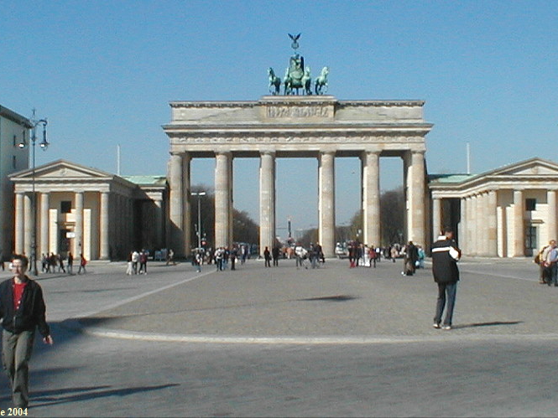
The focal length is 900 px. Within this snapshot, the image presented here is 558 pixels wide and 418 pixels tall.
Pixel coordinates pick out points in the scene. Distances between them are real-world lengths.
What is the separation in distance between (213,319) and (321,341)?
15.7 feet

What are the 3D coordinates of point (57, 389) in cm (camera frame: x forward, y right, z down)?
(1097, -268, 219)

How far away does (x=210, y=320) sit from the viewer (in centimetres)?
1959

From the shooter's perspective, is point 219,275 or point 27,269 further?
point 219,275

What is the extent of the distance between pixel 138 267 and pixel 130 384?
159 feet

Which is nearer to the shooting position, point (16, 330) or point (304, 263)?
point (16, 330)

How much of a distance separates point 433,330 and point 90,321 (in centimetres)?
742

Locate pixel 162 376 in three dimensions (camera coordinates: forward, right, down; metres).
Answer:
(11.80, -1.52, 2.19)

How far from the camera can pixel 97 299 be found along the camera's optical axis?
1157 inches

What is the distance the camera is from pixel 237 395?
33.2ft

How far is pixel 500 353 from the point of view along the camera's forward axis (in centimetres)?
1345

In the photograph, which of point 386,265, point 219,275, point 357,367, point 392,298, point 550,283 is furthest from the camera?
point 386,265

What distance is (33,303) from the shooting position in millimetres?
9999

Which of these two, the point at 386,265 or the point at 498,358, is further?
the point at 386,265

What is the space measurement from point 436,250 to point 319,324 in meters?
2.91

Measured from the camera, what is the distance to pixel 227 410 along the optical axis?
367 inches

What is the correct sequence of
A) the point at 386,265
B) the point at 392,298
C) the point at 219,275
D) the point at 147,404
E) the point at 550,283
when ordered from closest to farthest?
the point at 147,404 → the point at 392,298 → the point at 550,283 → the point at 219,275 → the point at 386,265

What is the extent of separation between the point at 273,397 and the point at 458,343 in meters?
6.08

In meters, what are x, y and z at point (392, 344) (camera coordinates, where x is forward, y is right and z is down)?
(15.18, 1.91, 2.29)

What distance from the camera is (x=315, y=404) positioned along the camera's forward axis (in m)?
9.48

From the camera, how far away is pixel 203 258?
3138 inches

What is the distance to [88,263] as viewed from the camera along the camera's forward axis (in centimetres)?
7990

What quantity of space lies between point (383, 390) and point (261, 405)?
4.95 feet
